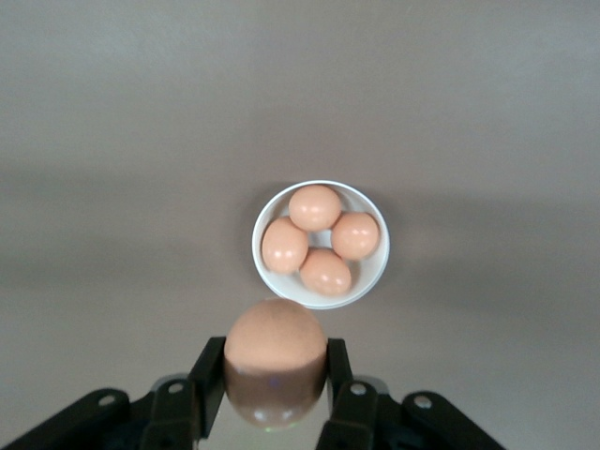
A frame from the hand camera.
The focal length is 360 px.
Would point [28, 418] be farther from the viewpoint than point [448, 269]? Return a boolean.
True

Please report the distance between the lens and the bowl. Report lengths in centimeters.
Approx. 32.5 centimetres.

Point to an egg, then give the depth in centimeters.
[274, 360], 13.2 centimetres

